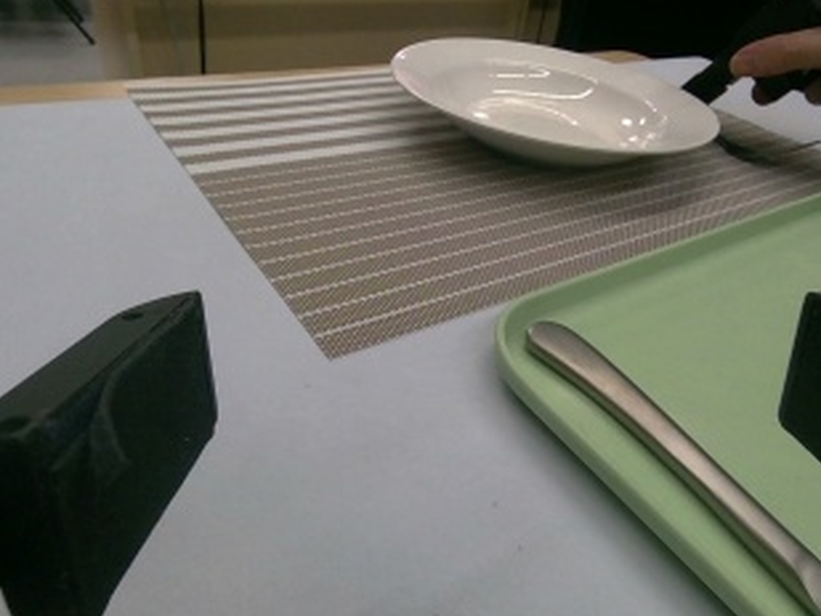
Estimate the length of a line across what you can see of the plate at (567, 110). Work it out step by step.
True size: about 19.3 cm
Opposite edges: (395, 70), (708, 142)
Size in pixels = sqrt((708 - 395)^2 + (142 - 70)^2) = 321 px
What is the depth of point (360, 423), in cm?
17.9
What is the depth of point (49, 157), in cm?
28.6
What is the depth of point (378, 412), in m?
0.18
